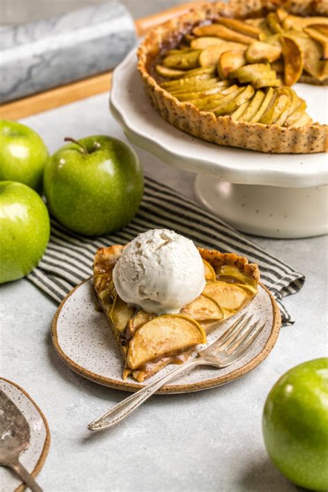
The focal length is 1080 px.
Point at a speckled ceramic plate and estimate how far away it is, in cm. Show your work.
Position in the image: (106, 354)
Endpoints: (54, 340), (272, 348)
Size in pixels = √((272 − 54)² + (348 − 340)²) = 218 px
Actual size ≈ 15.8 cm
Distance = focal length × actual size / size in pixels = 1080 × 15.8 / 218 = 78.3 cm
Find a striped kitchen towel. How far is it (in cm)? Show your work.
Position in the image: (158, 214)
Endpoints: (48, 246), (304, 277)
Size in pixels = √((304 − 48)² + (277 − 246)²) = 258 px
Actual size ≈ 22.0 cm
Distance = focal length × actual size / size in pixels = 1080 × 22.0 / 258 = 92.1 cm
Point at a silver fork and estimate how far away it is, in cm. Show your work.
Position in the image: (205, 356)
Endpoints: (88, 428), (265, 323)
Size in pixels = √((265 − 88)² + (428 − 323)²) = 206 px
Actual size ≈ 14.5 cm
Distance = focal length × actual size / size in pixels = 1080 × 14.5 / 206 = 76.0 cm
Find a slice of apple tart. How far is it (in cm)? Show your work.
Position in the image: (166, 296)
Endpoints: (106, 317), (257, 267)
Size in pixels = √((257 − 106)² + (317 − 267)²) = 159 px
Actual size ≈ 11.5 cm
Distance = focal length × actual size / size in pixels = 1080 × 11.5 / 159 = 78.1 cm
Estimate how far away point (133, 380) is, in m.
0.74
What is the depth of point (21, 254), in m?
0.87
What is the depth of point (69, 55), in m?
1.22
